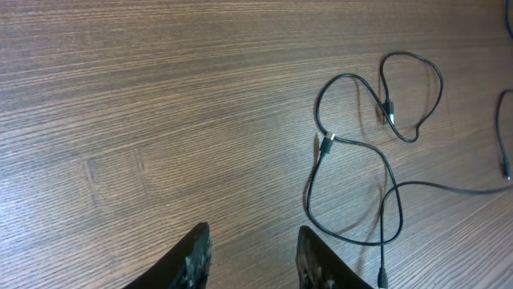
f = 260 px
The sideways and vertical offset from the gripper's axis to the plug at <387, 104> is 16.8 cm to the right and 2.8 cm down.
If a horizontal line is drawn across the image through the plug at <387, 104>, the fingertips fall below it.
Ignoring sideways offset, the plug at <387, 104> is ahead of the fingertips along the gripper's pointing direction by 25.1 cm.
